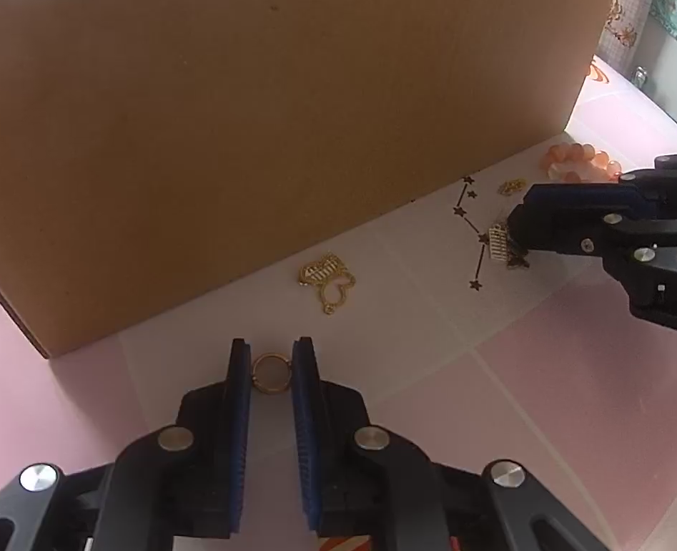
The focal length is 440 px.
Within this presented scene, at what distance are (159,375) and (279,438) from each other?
0.04 m

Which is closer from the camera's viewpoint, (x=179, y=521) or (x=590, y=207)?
(x=179, y=521)

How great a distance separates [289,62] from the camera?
10.2cm

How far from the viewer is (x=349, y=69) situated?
11.5cm

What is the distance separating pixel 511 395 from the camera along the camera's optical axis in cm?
13.9

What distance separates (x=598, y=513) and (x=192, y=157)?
0.17 m

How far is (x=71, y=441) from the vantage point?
11.2cm

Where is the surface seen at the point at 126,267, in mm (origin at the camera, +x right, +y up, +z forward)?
(-61, 2, 118)

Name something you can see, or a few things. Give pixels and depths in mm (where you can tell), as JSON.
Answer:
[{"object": "gold ring", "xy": [272, 376]}, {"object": "gold bear-shaped pendant", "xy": [327, 279], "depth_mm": 162}]

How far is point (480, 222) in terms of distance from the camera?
0.19 meters

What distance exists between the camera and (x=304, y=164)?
13.4cm

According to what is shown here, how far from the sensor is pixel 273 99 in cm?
10.8

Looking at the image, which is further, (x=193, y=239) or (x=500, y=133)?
(x=500, y=133)

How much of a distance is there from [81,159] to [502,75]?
163mm

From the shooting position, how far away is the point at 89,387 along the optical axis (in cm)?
12.4

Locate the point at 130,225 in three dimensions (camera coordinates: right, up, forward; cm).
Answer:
(-5.5, 1.3, 10.8)

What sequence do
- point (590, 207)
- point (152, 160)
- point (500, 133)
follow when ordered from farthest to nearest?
point (500, 133) → point (590, 207) → point (152, 160)

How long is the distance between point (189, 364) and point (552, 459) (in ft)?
0.41
